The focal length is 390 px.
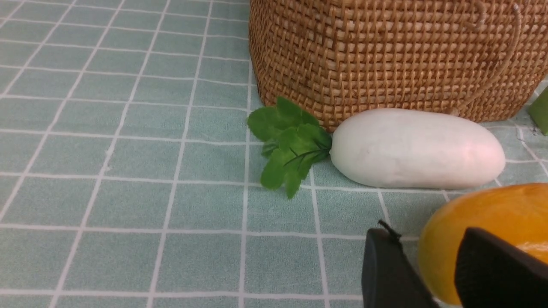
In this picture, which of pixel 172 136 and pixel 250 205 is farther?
pixel 172 136

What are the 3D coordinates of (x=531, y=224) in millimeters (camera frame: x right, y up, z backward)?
(129, -33, -196)

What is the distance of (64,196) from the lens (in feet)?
0.790

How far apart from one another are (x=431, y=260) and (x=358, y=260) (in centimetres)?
4.3

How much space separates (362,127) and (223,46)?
0.646 feet

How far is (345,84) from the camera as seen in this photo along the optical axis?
279 mm

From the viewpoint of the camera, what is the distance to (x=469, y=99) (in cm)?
31.3

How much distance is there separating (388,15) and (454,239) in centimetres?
14.3

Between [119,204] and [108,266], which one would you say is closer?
[108,266]

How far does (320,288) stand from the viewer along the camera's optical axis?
0.709ft

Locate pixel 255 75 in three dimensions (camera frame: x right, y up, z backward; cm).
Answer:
(-1.8, 7.6, -35.4)

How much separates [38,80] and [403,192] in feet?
0.992

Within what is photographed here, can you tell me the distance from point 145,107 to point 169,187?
8.8 cm

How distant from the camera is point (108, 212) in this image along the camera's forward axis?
0.775ft

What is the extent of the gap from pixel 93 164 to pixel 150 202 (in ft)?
0.175

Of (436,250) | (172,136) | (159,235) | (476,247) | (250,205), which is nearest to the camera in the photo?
(476,247)

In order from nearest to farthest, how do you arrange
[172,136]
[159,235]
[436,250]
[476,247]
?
[476,247] < [436,250] < [159,235] < [172,136]

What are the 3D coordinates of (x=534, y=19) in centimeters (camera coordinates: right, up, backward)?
(18.4, 9.9, -27.4)

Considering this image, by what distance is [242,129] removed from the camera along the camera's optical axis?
304 mm

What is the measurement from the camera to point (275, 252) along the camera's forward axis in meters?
0.229

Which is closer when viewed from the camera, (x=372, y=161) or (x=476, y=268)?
(x=476, y=268)

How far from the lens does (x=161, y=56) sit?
366mm

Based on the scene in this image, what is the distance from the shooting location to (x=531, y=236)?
19.1 cm
